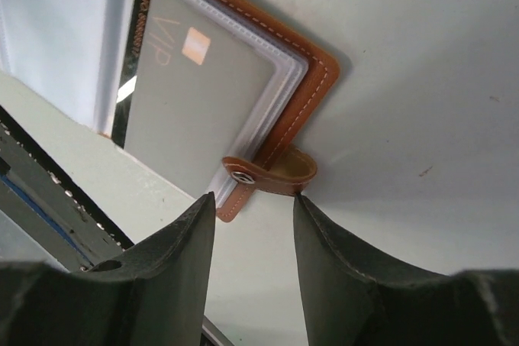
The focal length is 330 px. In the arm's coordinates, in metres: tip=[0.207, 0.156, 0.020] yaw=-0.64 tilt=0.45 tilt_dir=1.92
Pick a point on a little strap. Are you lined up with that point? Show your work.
Little strap: at (274, 177)
Going straight down, the gripper lands at: (258, 191)
Gap right in the picture ≈ 0.011 m
Gap up in the picture ≈ 0.021 m
Picture right, in the arm's axes = (cos(yaw), sin(yaw)) = (cos(-0.64), sin(-0.64)) = (0.802, -0.597)
Picture up, in the arm's axes = (-sin(yaw), cos(yaw)) = (0.597, 0.802)
Move = gap right * picture right + gap up * picture up = 0.011 * (0.802, -0.597) + 0.021 * (0.597, 0.802) = (0.021, 0.010) m
Target = tip + move = (0.207, 0.156) + (0.021, 0.010) = (0.228, 0.166) m
Distance to move = sqrt(0.021^2 + 0.010^2) = 0.023 m
Lined up (within 0.02 m)? 0.023 >= 0.02, so no
